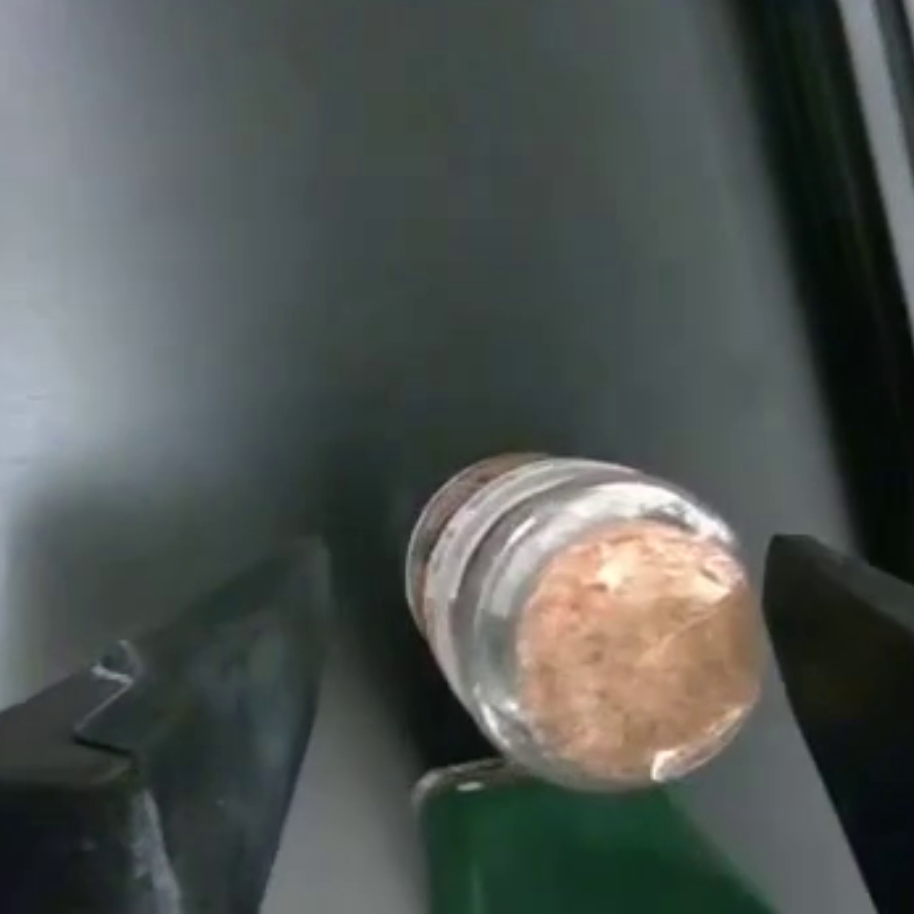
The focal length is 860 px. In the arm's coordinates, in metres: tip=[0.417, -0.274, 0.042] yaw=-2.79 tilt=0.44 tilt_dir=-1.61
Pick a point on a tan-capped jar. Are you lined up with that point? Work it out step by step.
Tan-capped jar: at (588, 622)
Spot straight below the gripper: (565, 580)
Offset right in the picture ≈ 0.001 m
Offset up in the picture ≈ -0.004 m
Picture right, in the arm's axes = (cos(yaw), sin(yaw)) = (cos(-2.79), sin(-2.79)) = (-0.939, -0.344)
Picture up, in the arm's axes = (-sin(yaw), cos(yaw)) = (0.344, -0.939)
Move = offset right · picture right + offset up · picture up = 0.001 · (-0.939, -0.344) + (-0.004) · (0.344, -0.939) = (-0.002, 0.003) m
New position = tip + move = (0.417, -0.274) + (-0.002, 0.003) = (0.415, -0.271) m
Length of the move = √((-0.002)² + 0.003²) = 0.004 m
Lined up (within 0.02 m)? 0.004 < 0.02, so yes
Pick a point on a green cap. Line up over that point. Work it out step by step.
Green cap: at (554, 849)
Spot straight below the gripper: (565, 580)
Offset right in the picture ≈ 0.005 m
Offset up in the picture ≈ -0.042 m
Picture right, in the arm's axes = (cos(yaw), sin(yaw)) = (cos(-2.79), sin(-2.79)) = (-0.939, -0.344)
Picture up, in the arm's axes = (-sin(yaw), cos(yaw)) = (0.344, -0.939)
Move = offset right · picture right + offset up · picture up = 0.005 · (-0.939, -0.344) + (-0.042) · (0.344, -0.939) = (-0.019, 0.038) m
New position = tip + move = (0.417, -0.274) + (-0.019, 0.038) = (0.398, -0.236) m
Length of the move = √((-0.019)² + 0.038²) = 0.042 m
Lined up to begin with (within 0.02 m)? 0.042 ≥ 0.02, so no
